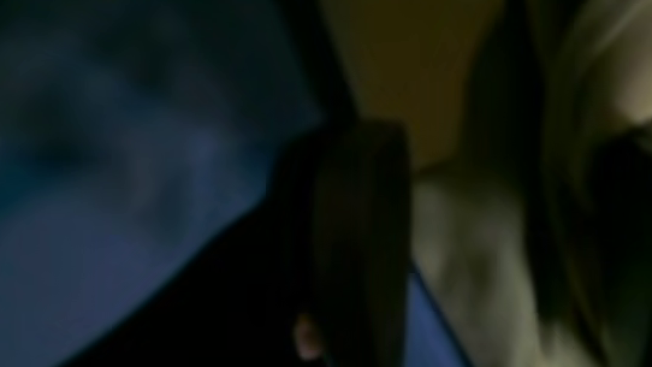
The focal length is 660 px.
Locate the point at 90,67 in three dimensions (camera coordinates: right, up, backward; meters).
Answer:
(-0.053, 0.027, -0.175)

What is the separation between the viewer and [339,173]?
89 millimetres

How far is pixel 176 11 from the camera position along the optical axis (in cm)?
16.2

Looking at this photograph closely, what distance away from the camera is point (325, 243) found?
0.088m

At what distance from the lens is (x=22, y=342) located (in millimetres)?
201

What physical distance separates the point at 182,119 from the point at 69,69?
0.099 feet

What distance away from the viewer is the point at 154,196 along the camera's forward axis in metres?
0.178

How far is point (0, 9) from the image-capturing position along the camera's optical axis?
180 mm

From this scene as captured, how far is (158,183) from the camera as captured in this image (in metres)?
0.176

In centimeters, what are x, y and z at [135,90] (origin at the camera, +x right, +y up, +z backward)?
(-4.2, 2.1, -17.2)

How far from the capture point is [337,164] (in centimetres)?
9.0

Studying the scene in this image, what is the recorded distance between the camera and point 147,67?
0.555ft

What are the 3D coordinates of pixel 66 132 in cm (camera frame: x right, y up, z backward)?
(-6.0, 1.2, -18.3)
